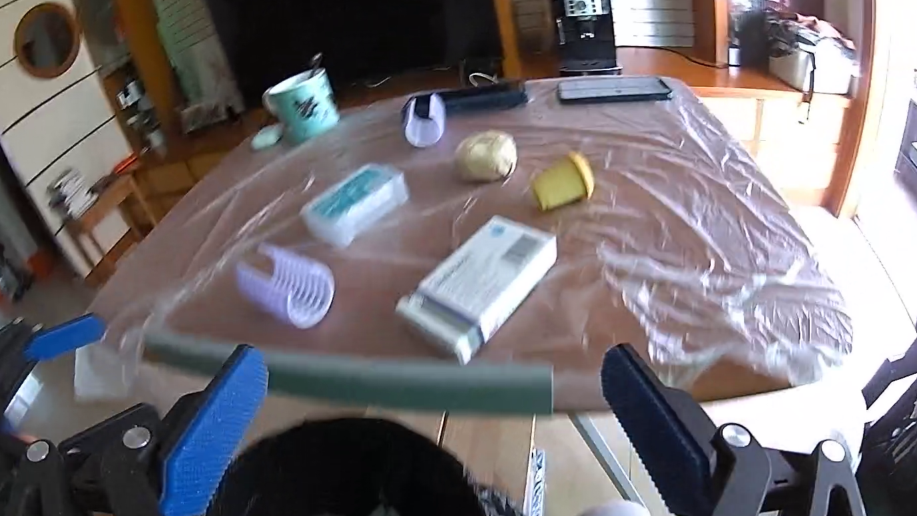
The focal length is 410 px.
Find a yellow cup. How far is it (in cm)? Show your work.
Location: (566, 181)
Opposite edges: (555, 163), (571, 202)
Size in the image = √((571 - 555)² + (202 - 163)²) = 42 px
Actual size ≈ 3.1 cm
Depth = focal length × actual size / size in the image = 410 × 3.1 / 42 = 30.3 cm
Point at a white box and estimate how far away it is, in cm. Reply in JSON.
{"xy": [466, 299], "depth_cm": 22.7}
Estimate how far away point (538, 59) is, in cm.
156.5
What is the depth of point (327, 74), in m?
1.607
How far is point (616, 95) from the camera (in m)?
0.434
